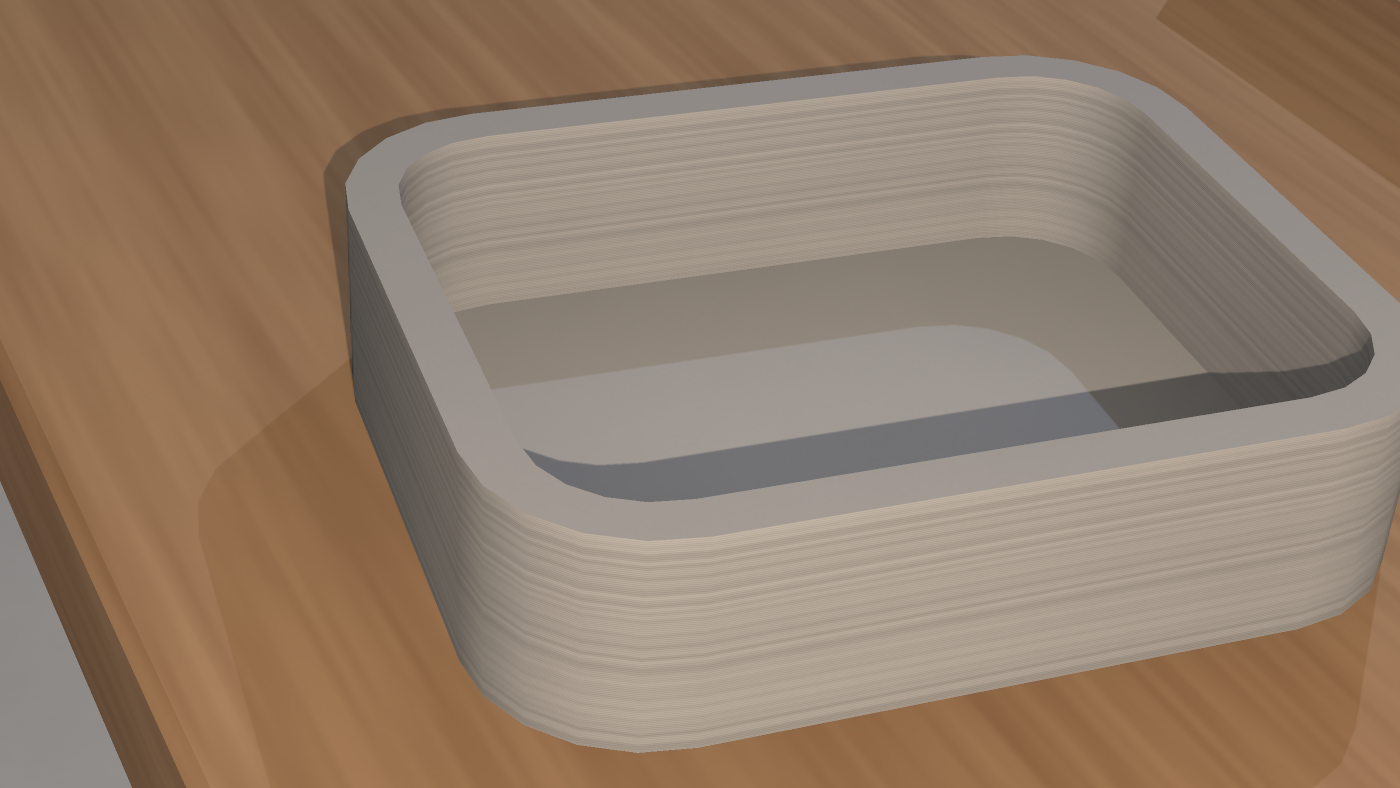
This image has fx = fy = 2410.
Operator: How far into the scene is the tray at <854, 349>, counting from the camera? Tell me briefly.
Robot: The depth at the tray at <854, 349> is 13.8 inches.
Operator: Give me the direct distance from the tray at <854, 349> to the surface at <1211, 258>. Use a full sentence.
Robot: As the crow flies, the tray at <854, 349> to the surface at <1211, 258> is 2.1 inches.
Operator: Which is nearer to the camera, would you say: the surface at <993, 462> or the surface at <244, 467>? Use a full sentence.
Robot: The nearer to the camera, of the surface at <993, 462> and the surface at <244, 467>, is the surface at <993, 462>.
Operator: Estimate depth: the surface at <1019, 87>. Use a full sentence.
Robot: The surface at <1019, 87> appears at a camera distance of 14.4 inches.
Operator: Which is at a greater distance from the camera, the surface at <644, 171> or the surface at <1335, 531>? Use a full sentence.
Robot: As for the surface at <644, 171> and the surface at <1335, 531>, the farther away is the surface at <644, 171>.
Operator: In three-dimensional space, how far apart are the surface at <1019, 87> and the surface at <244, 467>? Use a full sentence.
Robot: The straight-line distance between the surface at <1019, 87> and the surface at <244, 467> is 5.1 inches.
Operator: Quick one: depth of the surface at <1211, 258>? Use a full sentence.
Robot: In camera coordinates, the surface at <1211, 258> has a depth of 13.6 inches.
